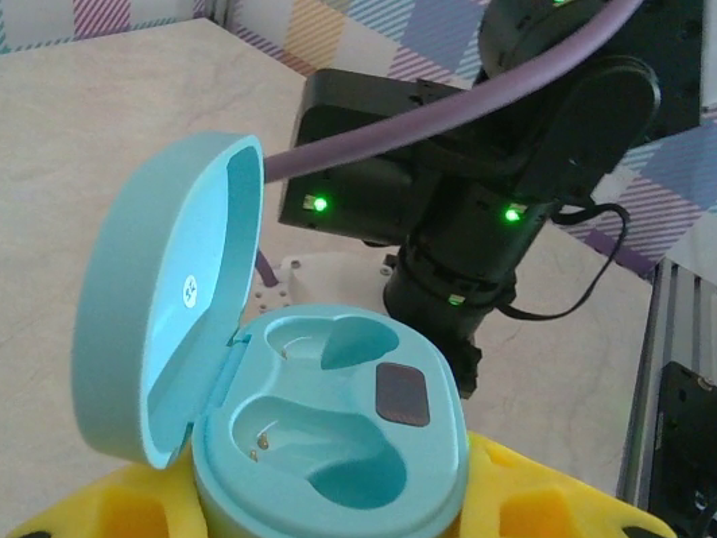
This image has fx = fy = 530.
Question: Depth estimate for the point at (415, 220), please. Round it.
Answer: It's about 24cm away.

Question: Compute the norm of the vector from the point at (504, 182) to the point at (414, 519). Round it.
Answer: Best guess: 18cm.

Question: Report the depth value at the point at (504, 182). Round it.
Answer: Somewhere near 22cm.

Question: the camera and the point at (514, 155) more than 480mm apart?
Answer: No

